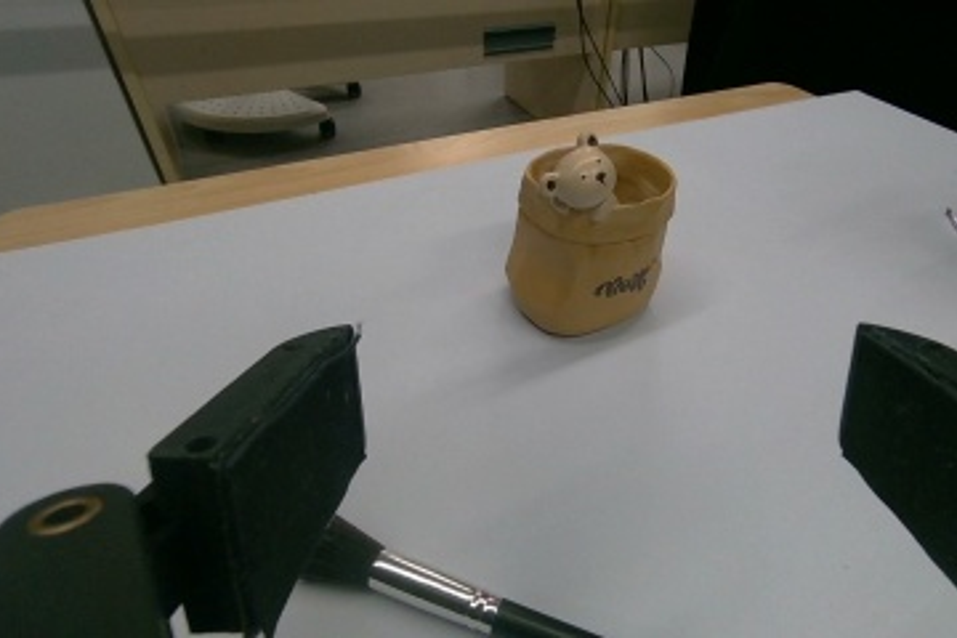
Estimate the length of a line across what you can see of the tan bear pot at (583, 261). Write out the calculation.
Real size ≈ 7.5 cm
Edge pixels: (516, 226), (659, 253)
Apparent size = √((659 − 516)² + (253 − 226)²) = 146 px
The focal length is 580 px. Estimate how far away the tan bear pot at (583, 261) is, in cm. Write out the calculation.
Depth = focal length × real size ÷ apparent size = 580 × 7.5 ÷ 146 = 29.8 cm
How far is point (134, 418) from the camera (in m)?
0.254
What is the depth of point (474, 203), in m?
0.411
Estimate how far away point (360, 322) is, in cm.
31.0
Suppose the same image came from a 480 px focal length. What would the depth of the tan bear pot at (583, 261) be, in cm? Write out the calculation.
Depth = focal length × real size ÷ apparent size = 480 × 7.5 ÷ 146 = 24.7 cm
